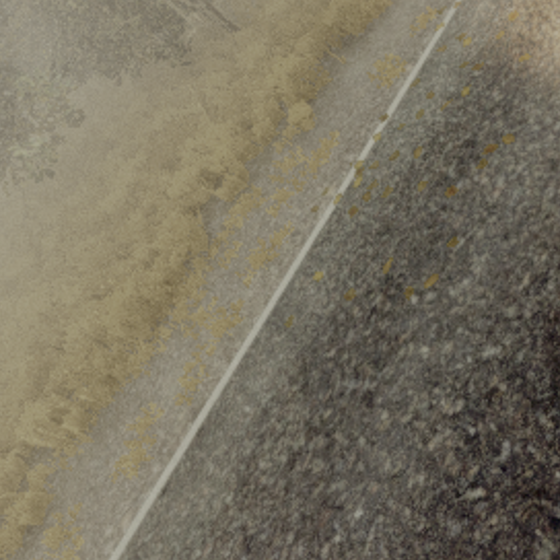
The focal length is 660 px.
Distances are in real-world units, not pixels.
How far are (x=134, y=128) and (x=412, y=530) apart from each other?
12872 mm

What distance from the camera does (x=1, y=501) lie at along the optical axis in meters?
9.33

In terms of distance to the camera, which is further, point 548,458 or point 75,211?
point 75,211

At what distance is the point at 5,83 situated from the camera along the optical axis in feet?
48.3

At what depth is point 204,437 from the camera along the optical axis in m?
6.69

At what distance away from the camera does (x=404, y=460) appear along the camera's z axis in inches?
180

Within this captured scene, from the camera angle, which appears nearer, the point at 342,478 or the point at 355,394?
the point at 342,478

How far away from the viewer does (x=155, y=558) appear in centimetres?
620

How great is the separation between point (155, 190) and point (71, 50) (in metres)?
9.06

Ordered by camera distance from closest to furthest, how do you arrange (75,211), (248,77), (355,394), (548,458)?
(548,458) < (355,394) < (248,77) < (75,211)

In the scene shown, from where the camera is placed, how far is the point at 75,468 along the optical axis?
8680 millimetres

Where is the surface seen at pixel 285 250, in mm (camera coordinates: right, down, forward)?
(107, -385, 7894)

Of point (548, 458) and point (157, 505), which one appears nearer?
point (548, 458)

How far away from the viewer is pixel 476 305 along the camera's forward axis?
479cm

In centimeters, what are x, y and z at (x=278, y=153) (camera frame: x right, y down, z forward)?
(2, -187, 955)

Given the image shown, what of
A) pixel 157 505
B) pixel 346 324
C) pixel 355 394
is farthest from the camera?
pixel 157 505

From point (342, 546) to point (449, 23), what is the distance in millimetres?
6080

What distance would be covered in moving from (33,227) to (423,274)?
13203 mm

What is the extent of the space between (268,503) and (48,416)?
487 centimetres

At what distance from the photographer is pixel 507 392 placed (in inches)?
165

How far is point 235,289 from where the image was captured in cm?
827

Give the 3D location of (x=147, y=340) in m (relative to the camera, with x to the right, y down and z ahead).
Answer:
(-1.64, 0.72, 9.25)

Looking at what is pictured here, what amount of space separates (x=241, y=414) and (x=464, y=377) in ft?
8.18
